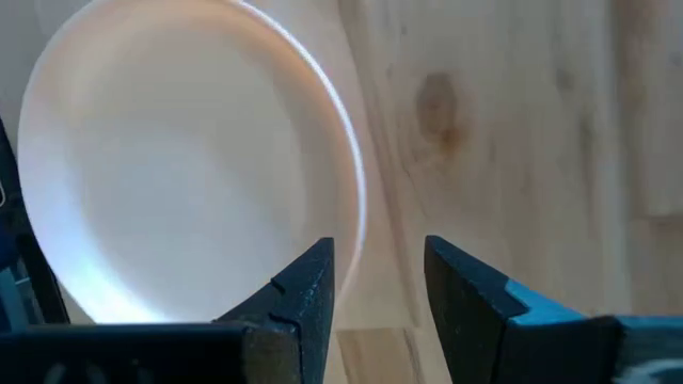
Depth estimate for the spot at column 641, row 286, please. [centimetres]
Maybe 14.2 centimeters.
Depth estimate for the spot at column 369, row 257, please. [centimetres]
Maybe 16.9 centimeters.
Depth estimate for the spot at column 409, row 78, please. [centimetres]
Maybe 14.9 centimeters.
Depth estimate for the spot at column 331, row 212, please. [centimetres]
Maybe 16.8 centimeters.
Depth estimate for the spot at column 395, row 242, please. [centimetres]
Maybe 16.4 centimeters.
